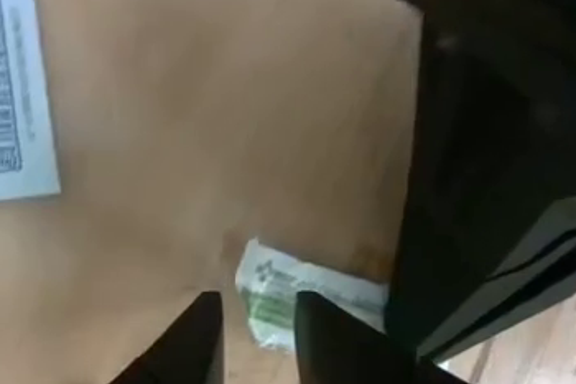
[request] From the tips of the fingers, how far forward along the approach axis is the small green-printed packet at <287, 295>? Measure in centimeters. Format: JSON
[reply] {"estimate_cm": 1.5}
